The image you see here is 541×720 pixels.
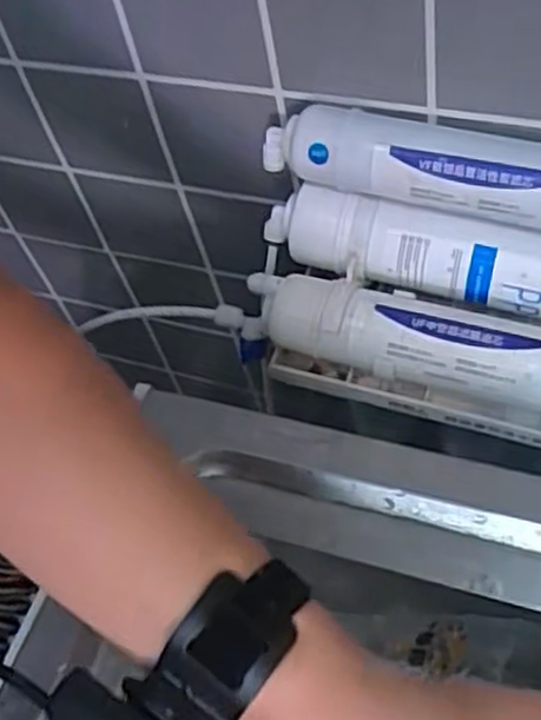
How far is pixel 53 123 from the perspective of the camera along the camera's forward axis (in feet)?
2.067

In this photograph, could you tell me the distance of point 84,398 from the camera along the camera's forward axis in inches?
12.63

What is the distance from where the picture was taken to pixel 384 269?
0.498 meters

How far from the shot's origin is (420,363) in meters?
0.463

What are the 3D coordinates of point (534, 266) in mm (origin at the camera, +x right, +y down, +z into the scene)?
(155, -55, 468)

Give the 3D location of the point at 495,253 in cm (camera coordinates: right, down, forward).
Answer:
(13.2, -6.2, 46.7)

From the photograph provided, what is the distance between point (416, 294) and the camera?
49.7 cm

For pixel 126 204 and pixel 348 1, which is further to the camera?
pixel 126 204

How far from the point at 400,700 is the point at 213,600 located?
0.239ft

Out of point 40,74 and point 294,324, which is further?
point 40,74

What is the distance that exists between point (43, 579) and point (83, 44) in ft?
1.189

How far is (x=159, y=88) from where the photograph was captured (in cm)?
54.5

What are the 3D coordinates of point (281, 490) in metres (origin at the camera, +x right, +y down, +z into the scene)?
(0.007, 0.073, 0.476)

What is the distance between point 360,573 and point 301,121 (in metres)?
0.264

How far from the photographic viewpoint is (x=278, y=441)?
48.3cm

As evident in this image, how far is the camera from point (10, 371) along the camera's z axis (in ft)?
1.045

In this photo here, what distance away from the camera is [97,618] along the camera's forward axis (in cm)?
32.4

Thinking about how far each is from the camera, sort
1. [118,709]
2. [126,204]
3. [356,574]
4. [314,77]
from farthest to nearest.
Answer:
[126,204]
[314,77]
[356,574]
[118,709]

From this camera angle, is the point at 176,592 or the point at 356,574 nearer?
the point at 176,592

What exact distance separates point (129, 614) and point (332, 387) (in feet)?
0.757

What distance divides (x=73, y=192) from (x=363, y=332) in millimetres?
329

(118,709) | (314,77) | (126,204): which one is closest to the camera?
(118,709)

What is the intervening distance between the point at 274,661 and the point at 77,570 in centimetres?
8.5
